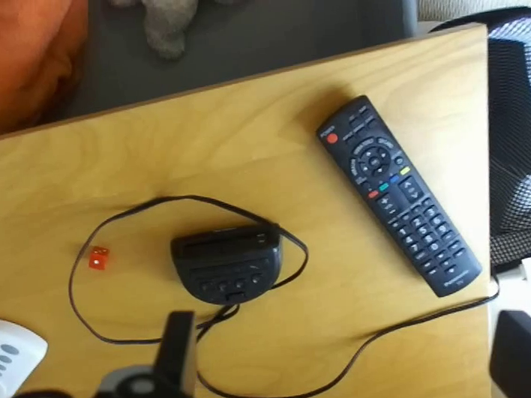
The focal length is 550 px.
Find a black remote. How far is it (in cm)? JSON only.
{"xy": [357, 139], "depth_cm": 47.2}
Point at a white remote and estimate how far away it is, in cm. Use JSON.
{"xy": [10, 347], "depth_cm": 54.3}
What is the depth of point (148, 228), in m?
0.516
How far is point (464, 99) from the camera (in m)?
0.488
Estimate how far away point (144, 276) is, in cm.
53.9
